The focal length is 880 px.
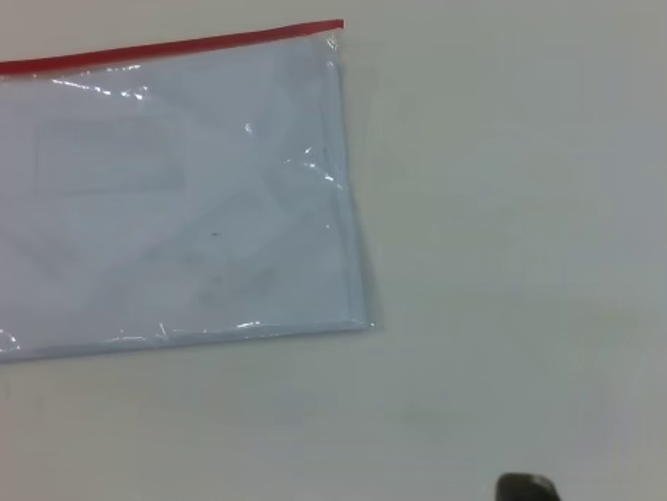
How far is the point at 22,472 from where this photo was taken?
1.546 feet

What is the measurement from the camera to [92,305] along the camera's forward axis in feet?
1.724

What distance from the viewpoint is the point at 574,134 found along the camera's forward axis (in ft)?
1.978

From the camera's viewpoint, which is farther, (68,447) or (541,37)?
(541,37)

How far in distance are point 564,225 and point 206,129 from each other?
0.801 feet

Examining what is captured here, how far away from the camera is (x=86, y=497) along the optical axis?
46.4cm

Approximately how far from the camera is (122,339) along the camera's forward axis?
0.514m

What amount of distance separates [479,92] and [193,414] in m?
0.301

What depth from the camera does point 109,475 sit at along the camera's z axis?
0.471 m

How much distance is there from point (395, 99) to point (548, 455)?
26.9 cm

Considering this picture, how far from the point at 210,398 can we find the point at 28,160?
0.208 metres

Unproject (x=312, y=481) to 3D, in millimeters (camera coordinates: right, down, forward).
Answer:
(-11, 124, 469)

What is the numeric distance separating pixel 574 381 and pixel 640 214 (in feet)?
0.435

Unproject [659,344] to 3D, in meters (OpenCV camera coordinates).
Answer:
(0.194, 0.056, 0.517)

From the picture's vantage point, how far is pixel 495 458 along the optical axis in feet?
1.566

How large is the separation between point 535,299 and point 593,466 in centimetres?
10.7

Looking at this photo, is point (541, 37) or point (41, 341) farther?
point (541, 37)

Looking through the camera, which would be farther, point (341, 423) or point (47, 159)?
point (47, 159)

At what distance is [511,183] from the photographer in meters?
0.579

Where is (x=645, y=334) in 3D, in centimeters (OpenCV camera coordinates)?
(18.7, 5.0, 52.0)

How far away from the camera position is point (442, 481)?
18.49 inches
